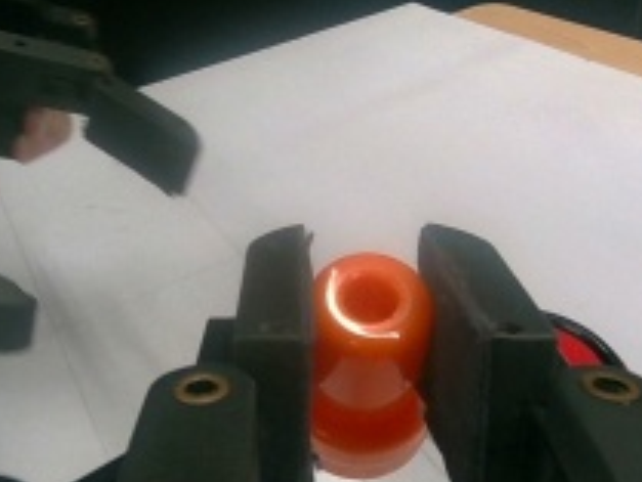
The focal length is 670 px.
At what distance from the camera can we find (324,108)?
44.8 centimetres

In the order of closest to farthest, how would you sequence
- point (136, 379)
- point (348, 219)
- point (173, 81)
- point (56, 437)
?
point (56, 437) < point (136, 379) < point (348, 219) < point (173, 81)

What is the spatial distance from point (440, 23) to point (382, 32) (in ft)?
0.17

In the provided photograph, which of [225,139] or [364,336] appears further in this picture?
[225,139]

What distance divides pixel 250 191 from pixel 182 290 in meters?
0.09

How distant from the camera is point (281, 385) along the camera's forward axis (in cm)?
6.9

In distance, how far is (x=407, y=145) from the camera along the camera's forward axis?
1.306 ft

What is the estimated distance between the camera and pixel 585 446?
0.06m

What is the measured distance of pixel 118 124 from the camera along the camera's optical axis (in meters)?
0.21

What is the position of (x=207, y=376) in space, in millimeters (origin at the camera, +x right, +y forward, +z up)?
(-11, 64, -13)

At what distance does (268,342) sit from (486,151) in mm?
335

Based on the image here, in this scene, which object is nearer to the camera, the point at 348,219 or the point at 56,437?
the point at 56,437

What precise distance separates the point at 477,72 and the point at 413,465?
32.5 centimetres

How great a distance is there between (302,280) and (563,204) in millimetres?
284

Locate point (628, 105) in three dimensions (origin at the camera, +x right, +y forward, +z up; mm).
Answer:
(187, 409, 82)

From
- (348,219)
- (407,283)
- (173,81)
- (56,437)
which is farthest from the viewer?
(173,81)

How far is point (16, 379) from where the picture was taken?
0.893 feet

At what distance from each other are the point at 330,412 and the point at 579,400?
39 mm

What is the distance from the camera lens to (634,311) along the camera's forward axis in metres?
0.27

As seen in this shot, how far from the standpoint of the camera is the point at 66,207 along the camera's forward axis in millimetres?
379

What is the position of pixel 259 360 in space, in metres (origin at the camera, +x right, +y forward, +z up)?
(-0.006, 0.068, -0.012)

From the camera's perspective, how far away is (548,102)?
1.388 ft

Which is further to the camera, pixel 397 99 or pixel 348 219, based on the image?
pixel 397 99
